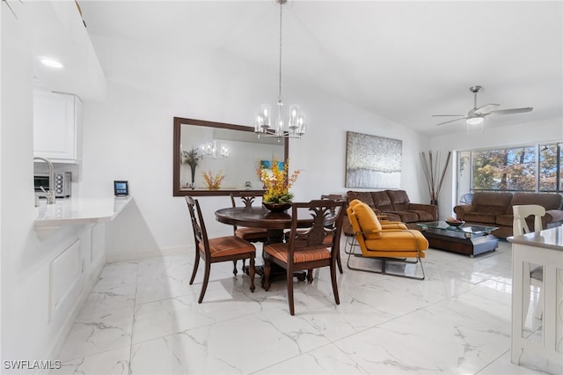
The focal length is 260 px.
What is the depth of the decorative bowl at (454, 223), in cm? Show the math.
Edge pixels: (446, 223), (464, 223)
Actual size ≈ 28.2 cm
Size in pixels = 464 - 446 = 18 px
Depth = focal length * actual size / size in pixels = 260 * 28.2 / 18 = 407.3 cm
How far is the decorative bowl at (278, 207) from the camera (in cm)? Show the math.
Edge pixels: (262, 204), (291, 205)
Actual size ≈ 30.4 cm
Size in pixels = sqrt((291 - 262)^2 + (205 - 204)^2) = 29 px
Depth = focal length * actual size / size in pixels = 260 * 30.4 / 29 = 272.6 cm
